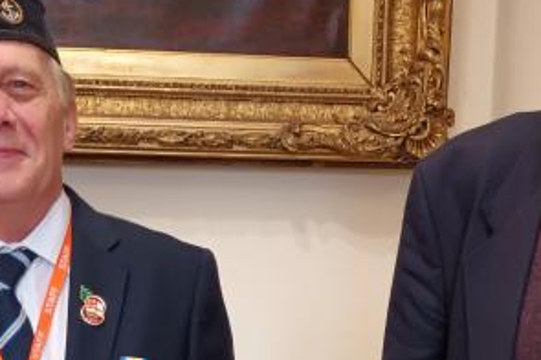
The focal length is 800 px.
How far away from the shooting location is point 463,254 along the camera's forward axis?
1147 mm

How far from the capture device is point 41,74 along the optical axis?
1.36m

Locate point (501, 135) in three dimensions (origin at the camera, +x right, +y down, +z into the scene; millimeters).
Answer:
(355, -69, 1219)

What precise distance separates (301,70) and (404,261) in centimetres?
109

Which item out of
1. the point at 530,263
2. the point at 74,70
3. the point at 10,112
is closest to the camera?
the point at 530,263

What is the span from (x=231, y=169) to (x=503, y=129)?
1166mm

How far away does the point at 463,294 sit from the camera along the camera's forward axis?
1.13 meters

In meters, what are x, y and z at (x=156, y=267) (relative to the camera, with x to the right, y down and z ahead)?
(-0.20, 0.15, 1.42)

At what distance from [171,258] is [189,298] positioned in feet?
0.26

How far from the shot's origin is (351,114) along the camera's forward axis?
2219mm

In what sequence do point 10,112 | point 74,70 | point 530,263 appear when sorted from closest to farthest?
point 530,263, point 10,112, point 74,70

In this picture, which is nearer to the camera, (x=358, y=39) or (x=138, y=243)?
(x=138, y=243)

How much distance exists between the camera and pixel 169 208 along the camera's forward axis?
2.31m

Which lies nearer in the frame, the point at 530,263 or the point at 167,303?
the point at 530,263

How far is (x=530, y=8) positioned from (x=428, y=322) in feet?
4.38

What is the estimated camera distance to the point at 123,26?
2188mm

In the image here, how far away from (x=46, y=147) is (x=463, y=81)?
1.40 metres

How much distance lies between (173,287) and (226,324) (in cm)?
15

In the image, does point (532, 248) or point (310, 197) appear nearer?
point (532, 248)

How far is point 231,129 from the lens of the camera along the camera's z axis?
7.19 ft

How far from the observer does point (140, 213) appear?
2.30 meters

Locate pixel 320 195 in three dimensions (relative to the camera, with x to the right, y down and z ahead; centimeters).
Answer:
(15, 5, 233)

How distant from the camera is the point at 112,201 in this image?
90.6 inches
